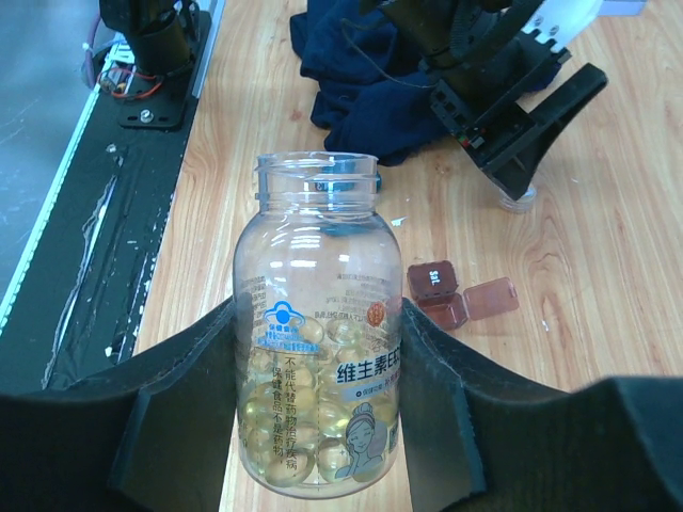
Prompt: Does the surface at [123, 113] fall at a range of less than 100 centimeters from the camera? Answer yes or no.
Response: yes

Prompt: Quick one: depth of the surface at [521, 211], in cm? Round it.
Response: 41 centimeters

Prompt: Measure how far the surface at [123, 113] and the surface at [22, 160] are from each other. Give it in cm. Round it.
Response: 11 centimeters

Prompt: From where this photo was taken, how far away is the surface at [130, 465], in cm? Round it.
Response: 6 centimeters

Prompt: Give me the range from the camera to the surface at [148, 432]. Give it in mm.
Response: 71 millimeters

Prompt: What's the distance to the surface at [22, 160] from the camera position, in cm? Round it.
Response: 44 centimeters

